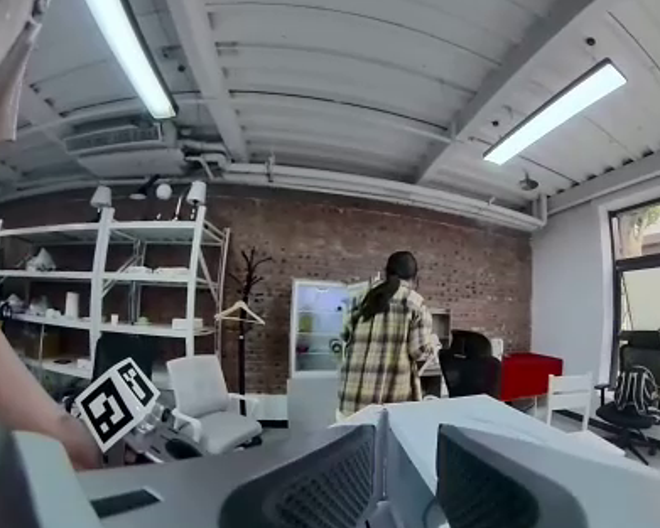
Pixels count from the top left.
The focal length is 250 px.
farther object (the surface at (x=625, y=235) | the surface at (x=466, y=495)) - the surface at (x=625, y=235)
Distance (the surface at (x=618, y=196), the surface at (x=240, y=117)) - 13.2 feet
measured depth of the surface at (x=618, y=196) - 5.4 feet
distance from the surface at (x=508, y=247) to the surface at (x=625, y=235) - 5.1 feet
